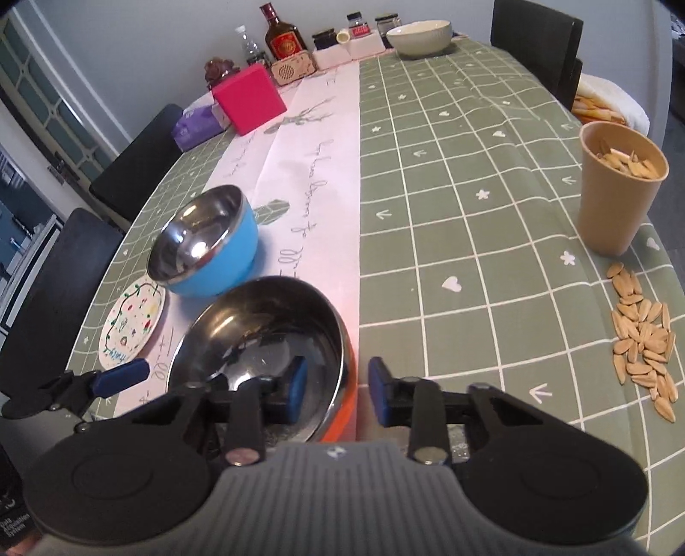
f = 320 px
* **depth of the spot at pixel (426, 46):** 50.3 centimetres
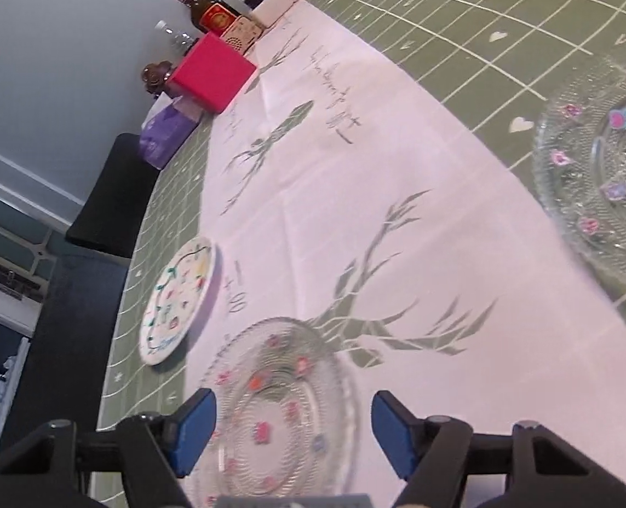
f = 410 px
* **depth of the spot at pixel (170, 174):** 77.4 centimetres
